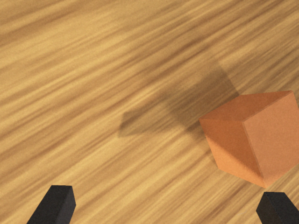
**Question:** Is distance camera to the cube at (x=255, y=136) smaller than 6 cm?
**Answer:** No

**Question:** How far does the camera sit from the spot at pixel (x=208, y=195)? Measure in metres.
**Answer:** 0.170

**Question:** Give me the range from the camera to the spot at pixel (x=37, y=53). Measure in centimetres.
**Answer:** 12.7

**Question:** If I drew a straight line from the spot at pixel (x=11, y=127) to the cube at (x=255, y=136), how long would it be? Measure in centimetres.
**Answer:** 14.9

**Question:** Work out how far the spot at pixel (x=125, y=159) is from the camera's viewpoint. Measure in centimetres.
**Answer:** 14.7

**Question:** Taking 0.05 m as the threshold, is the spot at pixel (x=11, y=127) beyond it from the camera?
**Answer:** Yes

